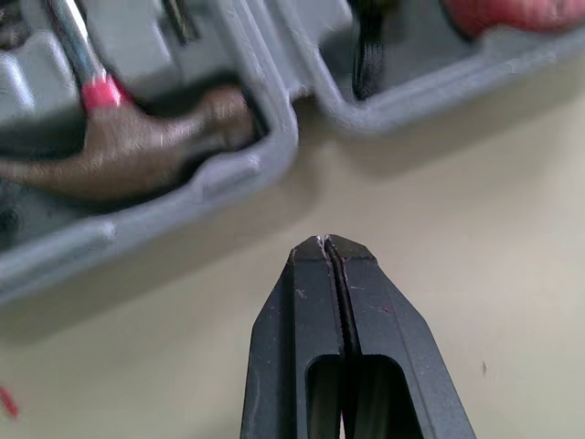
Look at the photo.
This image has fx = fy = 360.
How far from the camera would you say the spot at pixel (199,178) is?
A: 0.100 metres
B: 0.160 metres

A

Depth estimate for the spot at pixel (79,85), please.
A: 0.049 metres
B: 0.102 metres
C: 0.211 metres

B

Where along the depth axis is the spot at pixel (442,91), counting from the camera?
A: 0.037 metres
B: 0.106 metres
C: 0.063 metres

B

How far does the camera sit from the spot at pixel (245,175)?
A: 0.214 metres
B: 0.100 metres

B

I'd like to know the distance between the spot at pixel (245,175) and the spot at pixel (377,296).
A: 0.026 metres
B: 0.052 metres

B

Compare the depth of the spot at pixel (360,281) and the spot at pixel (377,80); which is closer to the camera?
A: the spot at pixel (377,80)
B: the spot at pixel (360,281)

B

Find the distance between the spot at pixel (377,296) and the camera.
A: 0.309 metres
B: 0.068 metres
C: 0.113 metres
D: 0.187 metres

B

